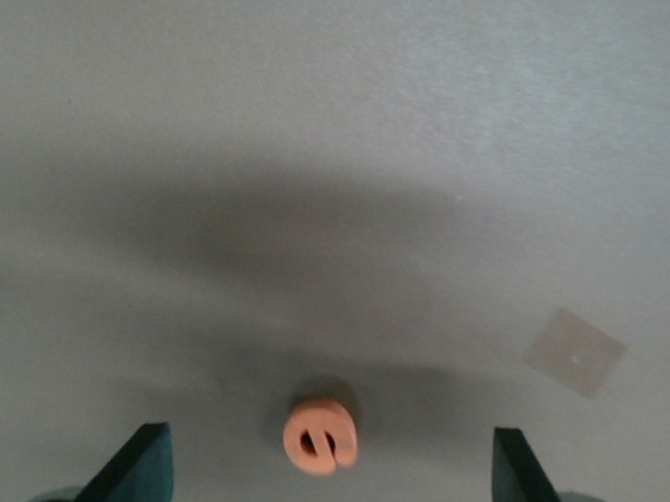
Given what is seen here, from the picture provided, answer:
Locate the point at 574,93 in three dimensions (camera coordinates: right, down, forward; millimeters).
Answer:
(80, -53, 176)

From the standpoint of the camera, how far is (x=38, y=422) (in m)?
0.216

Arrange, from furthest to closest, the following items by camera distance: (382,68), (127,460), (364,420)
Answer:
1. (364,420)
2. (382,68)
3. (127,460)

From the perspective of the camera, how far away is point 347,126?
185 millimetres

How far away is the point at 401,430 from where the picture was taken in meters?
0.203

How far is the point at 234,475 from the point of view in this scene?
213 mm

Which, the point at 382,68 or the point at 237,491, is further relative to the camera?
the point at 237,491

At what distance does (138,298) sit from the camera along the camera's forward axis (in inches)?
8.01

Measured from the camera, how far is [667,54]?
170 mm

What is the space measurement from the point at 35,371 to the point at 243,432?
81 mm

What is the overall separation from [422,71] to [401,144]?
0.99 inches

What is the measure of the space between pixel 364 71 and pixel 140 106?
0.078 m

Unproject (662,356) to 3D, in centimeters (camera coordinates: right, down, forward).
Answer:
(11.8, 3.8, 18.8)

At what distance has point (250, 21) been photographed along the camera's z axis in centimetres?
18.2

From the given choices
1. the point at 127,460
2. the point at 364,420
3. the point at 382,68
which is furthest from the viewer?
the point at 364,420

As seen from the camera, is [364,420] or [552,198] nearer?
[552,198]

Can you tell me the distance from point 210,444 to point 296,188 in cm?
10.3

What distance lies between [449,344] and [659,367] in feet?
0.251

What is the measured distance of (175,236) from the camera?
0.649 feet

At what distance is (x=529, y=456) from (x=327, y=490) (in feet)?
0.343

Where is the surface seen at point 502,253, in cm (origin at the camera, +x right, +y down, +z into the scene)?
(5.9, 0.1, 18.7)

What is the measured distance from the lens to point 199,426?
21.0 cm

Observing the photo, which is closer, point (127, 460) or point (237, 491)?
point (127, 460)
